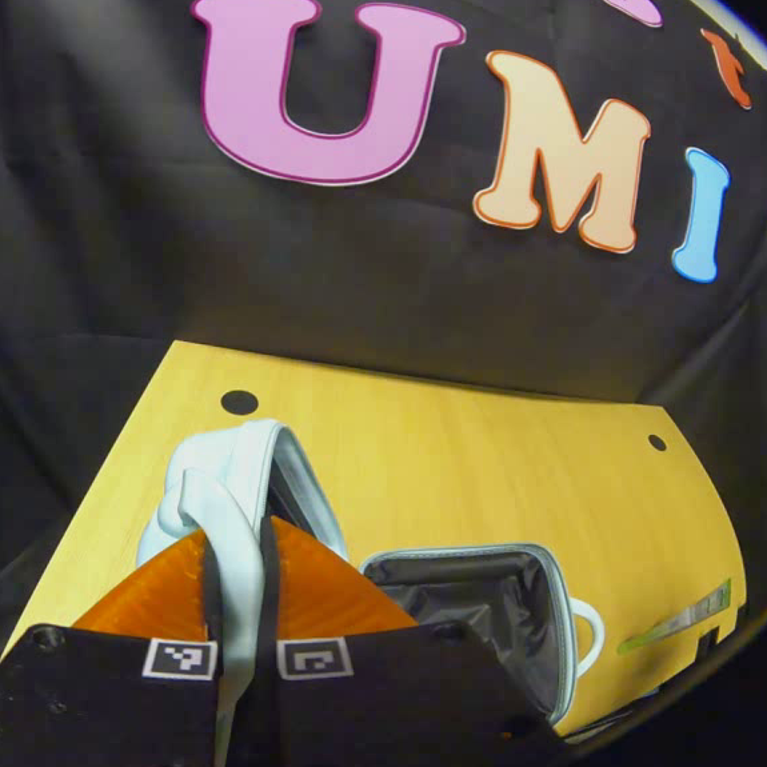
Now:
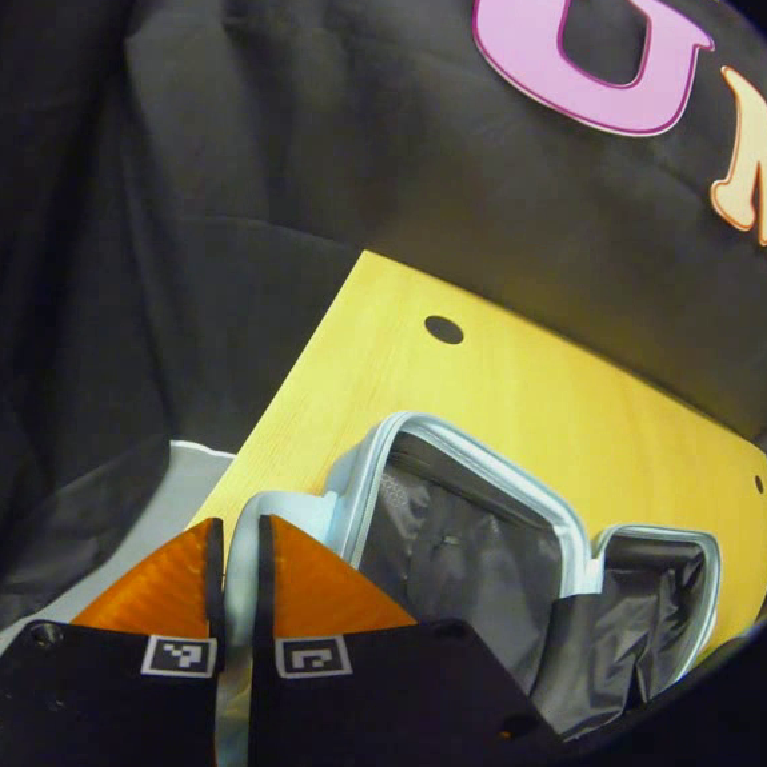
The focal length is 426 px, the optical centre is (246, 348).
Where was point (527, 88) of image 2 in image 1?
[258, 166]
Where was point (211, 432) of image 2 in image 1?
hidden
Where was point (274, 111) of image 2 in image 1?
[58, 243]
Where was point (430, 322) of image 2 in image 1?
[226, 398]
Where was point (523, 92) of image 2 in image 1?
[256, 171]
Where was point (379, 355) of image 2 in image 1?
[173, 443]
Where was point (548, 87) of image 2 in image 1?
[277, 159]
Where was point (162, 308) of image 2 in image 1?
[27, 416]
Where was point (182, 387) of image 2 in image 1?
[71, 476]
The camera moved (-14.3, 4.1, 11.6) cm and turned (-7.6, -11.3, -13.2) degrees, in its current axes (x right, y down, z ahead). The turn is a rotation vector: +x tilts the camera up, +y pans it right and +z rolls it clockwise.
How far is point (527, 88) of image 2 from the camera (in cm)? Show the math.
Same point in image 1: (258, 166)
Lens distortion: too large to triangulate
Depth by eye ≈ 31.5 cm
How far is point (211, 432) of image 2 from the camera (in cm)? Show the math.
Same point in image 1: hidden, so can't triangulate
Depth by eye ≈ 100.3 cm
